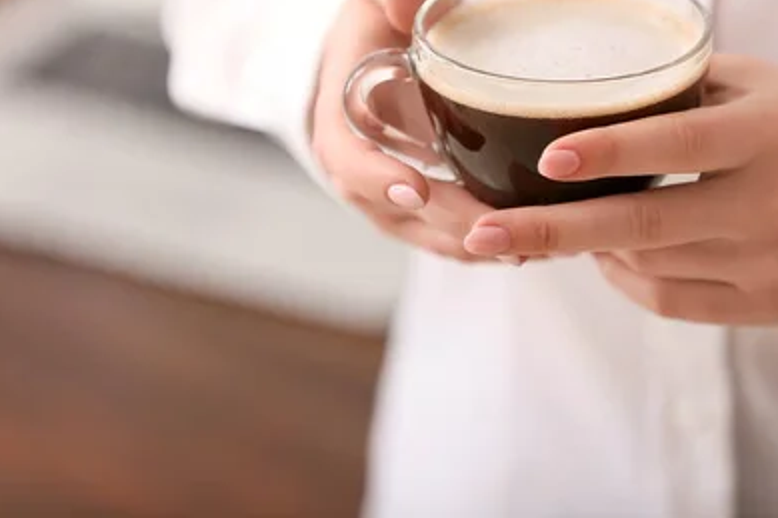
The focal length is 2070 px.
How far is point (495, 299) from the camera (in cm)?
79.2
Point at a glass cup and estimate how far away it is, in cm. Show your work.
Pixel: (521, 103)
Edges: (353, 127), (709, 27)
Apparent size = sqrt((709 - 353)**2 + (127 - 27)**2) = 370 px
True size ~ 11.3 cm
Distance = focal length * true size / apparent size = 2070 * 11.3 / 370 = 63.2 cm
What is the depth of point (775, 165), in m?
0.601
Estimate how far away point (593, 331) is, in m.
0.764
